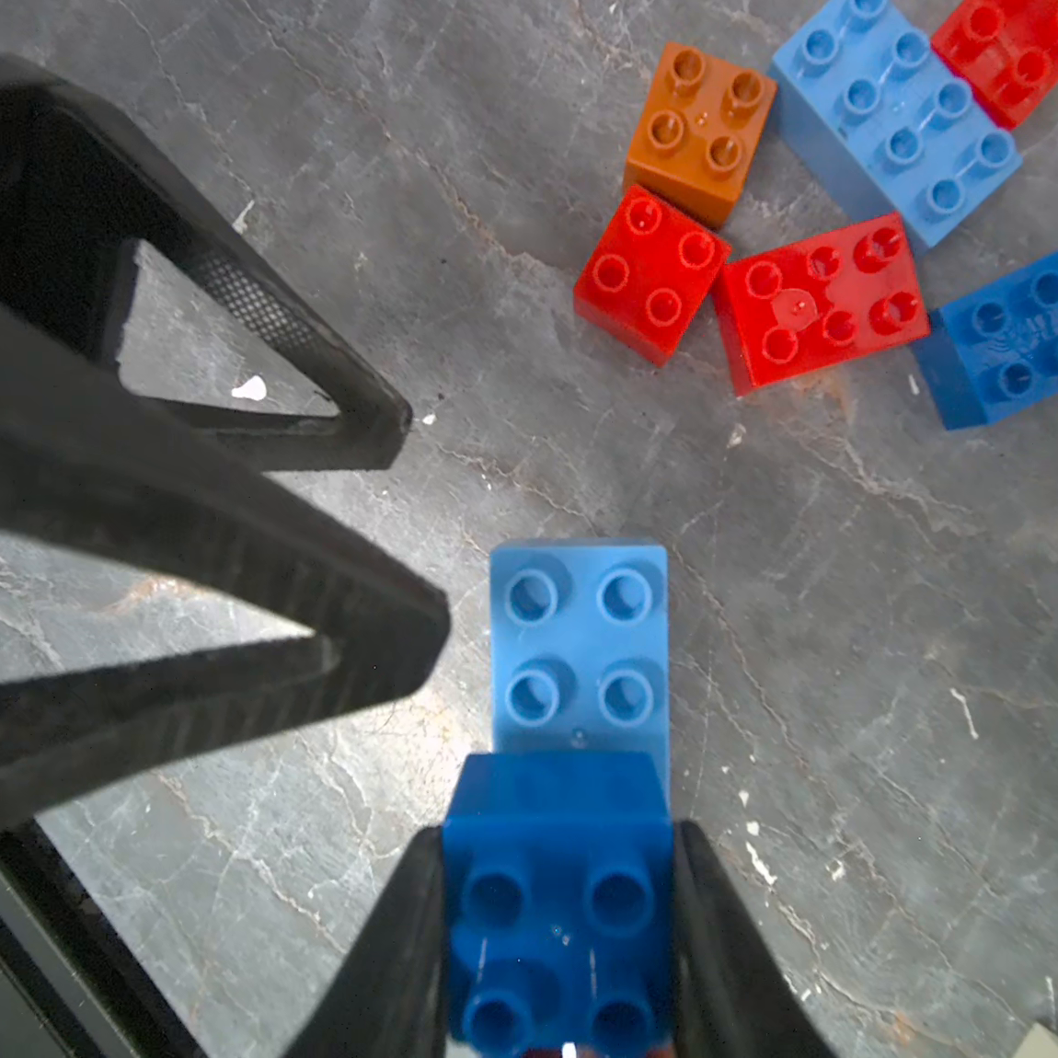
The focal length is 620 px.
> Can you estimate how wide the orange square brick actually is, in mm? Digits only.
31
